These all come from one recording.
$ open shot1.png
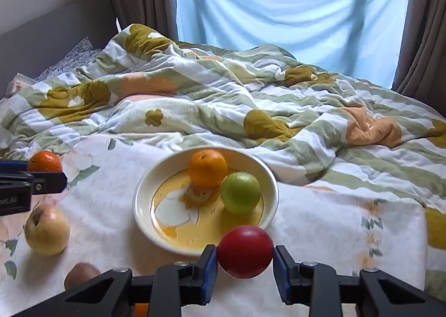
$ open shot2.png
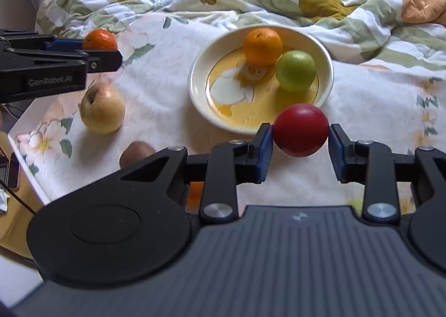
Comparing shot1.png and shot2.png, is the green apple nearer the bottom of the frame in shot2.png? no
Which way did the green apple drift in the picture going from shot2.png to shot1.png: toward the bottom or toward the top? toward the bottom
